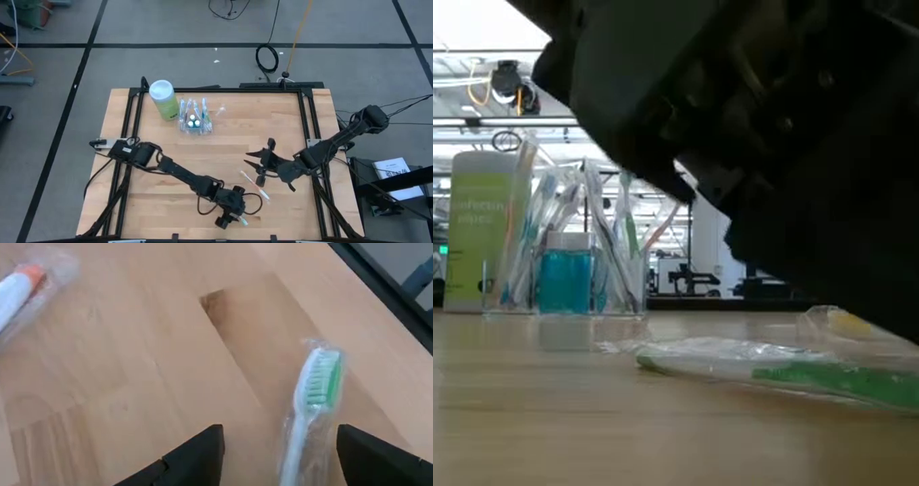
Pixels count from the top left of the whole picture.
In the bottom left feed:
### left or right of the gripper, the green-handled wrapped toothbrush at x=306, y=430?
right

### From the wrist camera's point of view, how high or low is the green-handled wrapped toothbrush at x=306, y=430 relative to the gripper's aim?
up by 0.3 cm

